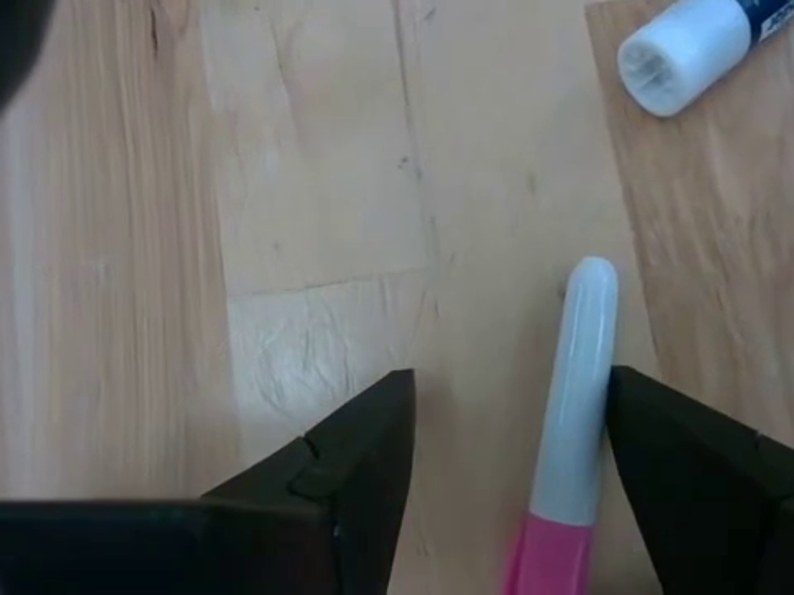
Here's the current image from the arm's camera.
Does the pink-and-white marker lie closer than 1 cm to the tips of the claw? True or false? false
